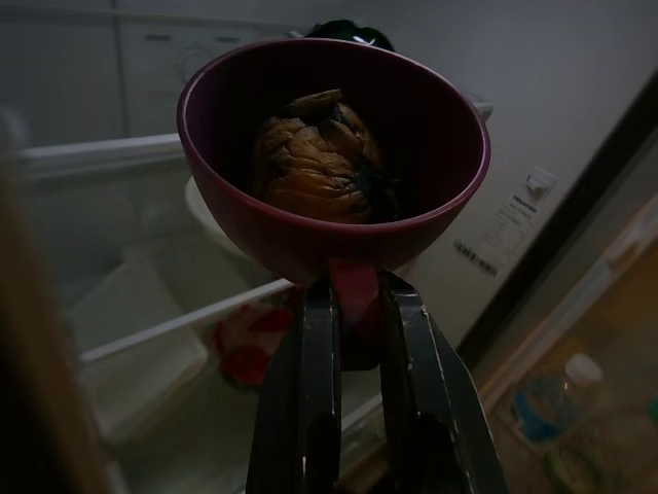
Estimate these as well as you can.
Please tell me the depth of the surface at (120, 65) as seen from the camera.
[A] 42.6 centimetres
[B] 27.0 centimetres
A
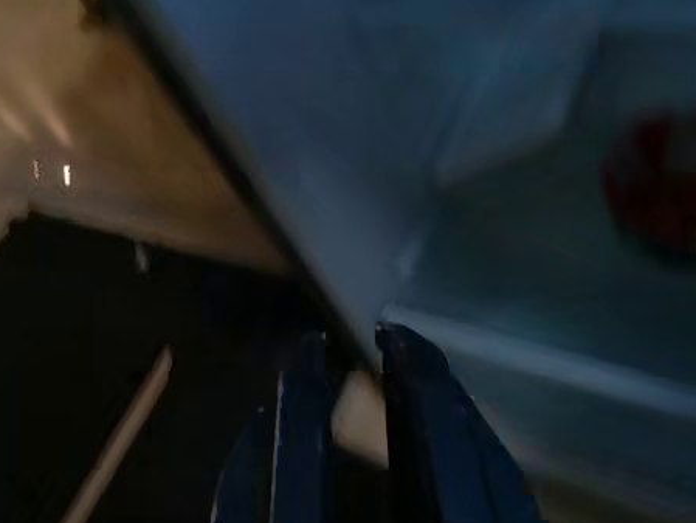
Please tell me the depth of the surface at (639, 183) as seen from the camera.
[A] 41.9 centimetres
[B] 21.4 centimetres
A
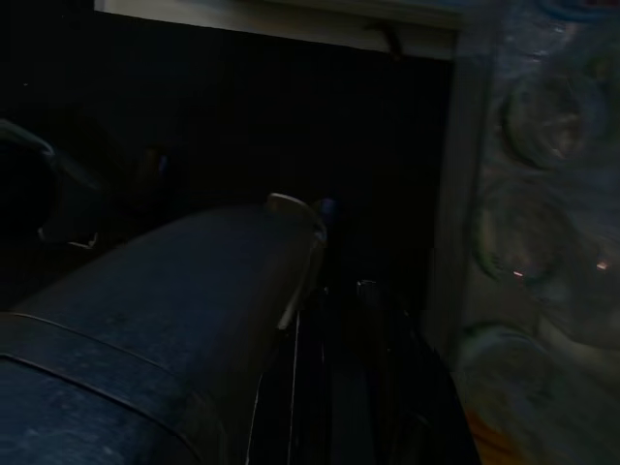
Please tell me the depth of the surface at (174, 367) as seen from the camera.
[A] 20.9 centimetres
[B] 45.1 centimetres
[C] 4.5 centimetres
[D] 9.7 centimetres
D
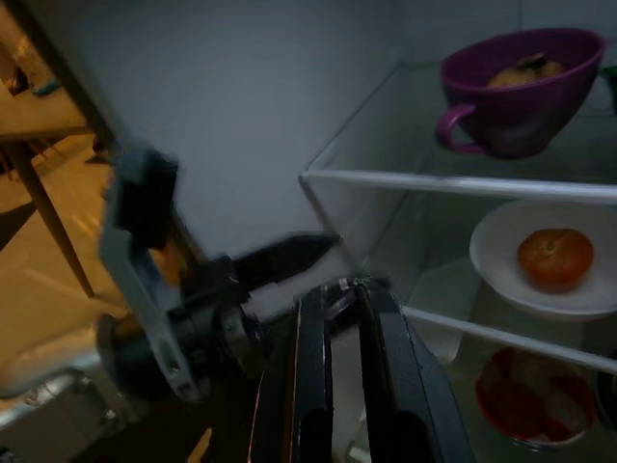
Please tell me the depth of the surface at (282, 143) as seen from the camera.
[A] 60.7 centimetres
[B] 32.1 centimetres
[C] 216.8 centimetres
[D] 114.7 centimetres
B
